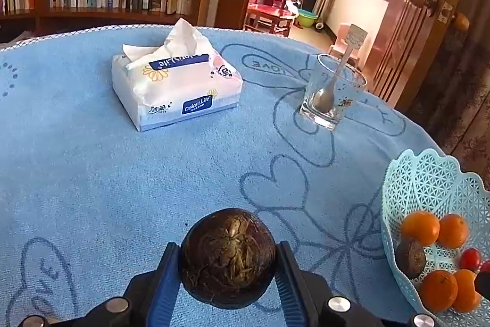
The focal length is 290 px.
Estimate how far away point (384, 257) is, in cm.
23.6
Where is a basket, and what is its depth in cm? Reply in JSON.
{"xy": [431, 182], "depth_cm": 27.7}
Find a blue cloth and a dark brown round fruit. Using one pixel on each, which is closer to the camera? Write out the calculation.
Blue cloth: at (30, 197), depth ~ 20.0 cm
Dark brown round fruit: at (229, 248), depth ~ 10.6 cm
Depths: 10.6 < 20.0
Closer: dark brown round fruit
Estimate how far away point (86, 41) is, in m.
0.33
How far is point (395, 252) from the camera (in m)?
0.22
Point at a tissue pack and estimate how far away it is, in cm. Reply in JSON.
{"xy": [163, 90], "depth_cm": 26.6}
